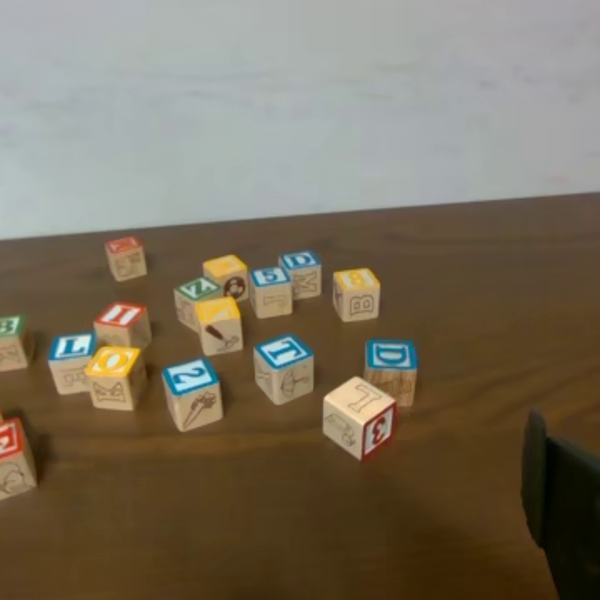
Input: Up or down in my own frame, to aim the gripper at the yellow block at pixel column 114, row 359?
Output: Down
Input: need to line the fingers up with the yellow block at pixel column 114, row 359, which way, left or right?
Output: Left
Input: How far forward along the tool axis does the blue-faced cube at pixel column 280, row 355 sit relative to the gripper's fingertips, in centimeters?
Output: About 23.1 centimeters
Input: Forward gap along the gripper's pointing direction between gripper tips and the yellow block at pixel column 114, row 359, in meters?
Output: About 0.233 meters
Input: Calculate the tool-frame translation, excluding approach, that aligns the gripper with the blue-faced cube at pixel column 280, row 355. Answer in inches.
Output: 0.8 inches right; 4.3 inches down
